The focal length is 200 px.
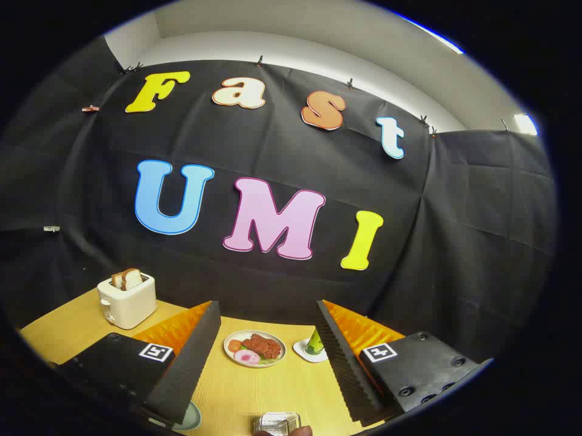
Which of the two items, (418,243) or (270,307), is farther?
(418,243)

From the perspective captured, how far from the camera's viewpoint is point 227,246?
682mm

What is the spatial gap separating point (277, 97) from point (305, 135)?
238 mm

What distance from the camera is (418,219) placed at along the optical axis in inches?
33.46

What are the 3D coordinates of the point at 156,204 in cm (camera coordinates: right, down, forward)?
(-49.5, -6.1, 61.3)

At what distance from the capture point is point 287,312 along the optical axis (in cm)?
75.2

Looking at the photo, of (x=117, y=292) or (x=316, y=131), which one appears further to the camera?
(x=316, y=131)

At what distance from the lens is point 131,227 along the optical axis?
23.45 inches

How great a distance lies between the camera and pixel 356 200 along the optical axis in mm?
777

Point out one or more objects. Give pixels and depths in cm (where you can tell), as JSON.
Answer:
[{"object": "white dish", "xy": [300, 350], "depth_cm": 51.3}, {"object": "light wooden table", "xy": [243, 393]}]

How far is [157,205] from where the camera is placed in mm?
615

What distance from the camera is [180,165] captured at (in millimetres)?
623

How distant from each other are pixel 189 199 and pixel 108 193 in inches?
15.84

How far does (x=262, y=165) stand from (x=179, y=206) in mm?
346

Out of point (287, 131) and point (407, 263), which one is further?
point (407, 263)

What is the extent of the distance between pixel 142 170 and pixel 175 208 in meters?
0.233

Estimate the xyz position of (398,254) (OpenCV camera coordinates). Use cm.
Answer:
(52.2, 19.2, 84.9)

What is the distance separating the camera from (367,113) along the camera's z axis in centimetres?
77.3
